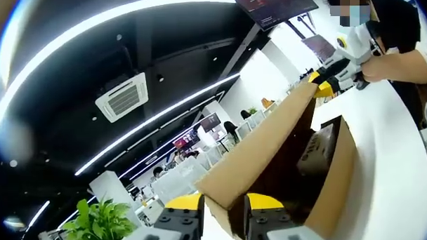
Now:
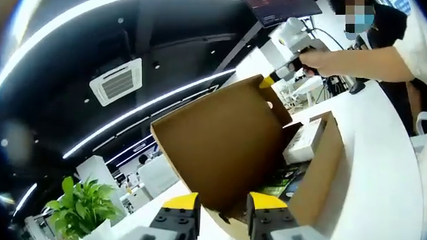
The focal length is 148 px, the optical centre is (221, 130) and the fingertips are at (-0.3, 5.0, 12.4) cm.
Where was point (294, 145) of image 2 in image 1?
[308, 156]
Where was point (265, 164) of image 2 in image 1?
[280, 176]
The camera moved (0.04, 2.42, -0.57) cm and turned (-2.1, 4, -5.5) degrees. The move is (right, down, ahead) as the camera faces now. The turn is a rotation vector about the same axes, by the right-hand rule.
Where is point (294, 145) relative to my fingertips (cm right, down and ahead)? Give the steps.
Same point in image 1: (308, 156)
Lens distortion: too large to triangulate
Depth ≈ 25.2 cm
Right of the camera ≈ 13.8 cm
Down from the camera ≈ 2.9 cm
From the fingertips = (right, down, depth) − fingertips = (13.8, 2.9, 25.2) − (-0.3, 5.0, 12.4) = (14.1, -2.1, 12.8) cm
Would the fingertips close on that exact spot? no
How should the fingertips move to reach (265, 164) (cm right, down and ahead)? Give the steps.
Same point in image 1: (280, 176)
Lens distortion: too large to triangulate
Depth ≈ 31.4 cm
Right of the camera ≈ 9.8 cm
Down from the camera ≈ 7.6 cm
From the fingertips = (right, down, depth) − fingertips = (9.8, 7.6, 31.4) − (-0.3, 5.0, 12.4) = (10.1, 2.6, 19.0) cm
Would the fingertips close on that exact spot? no
